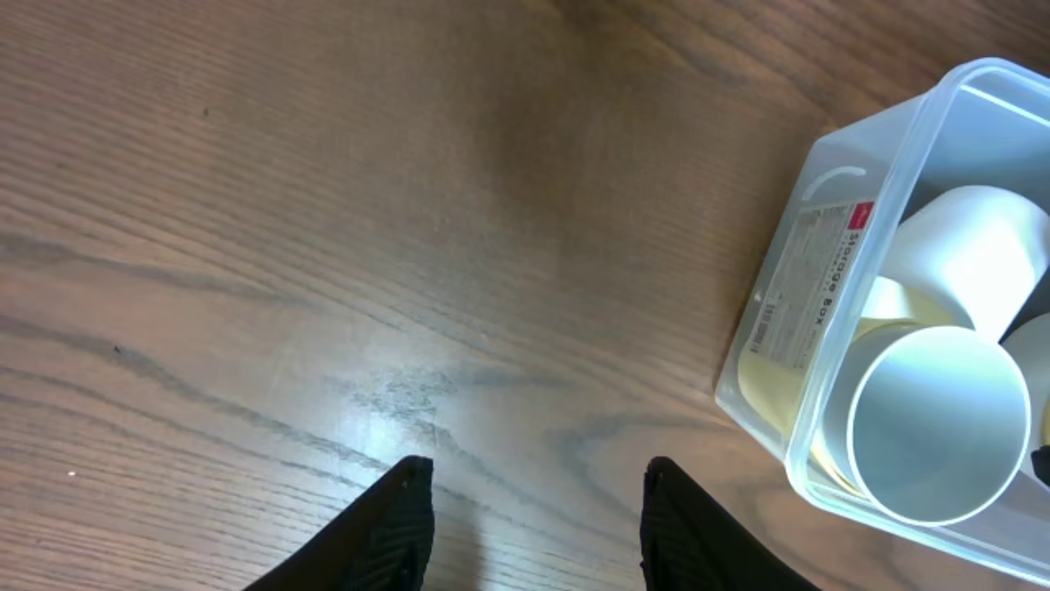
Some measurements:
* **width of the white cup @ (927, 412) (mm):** 75
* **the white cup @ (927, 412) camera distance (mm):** 218
